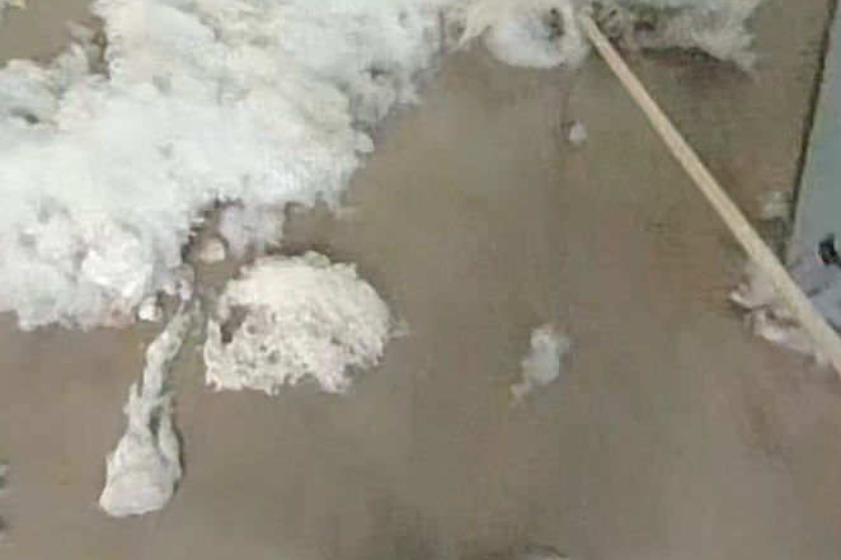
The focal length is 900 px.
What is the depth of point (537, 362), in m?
1.373
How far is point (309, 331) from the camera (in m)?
1.337
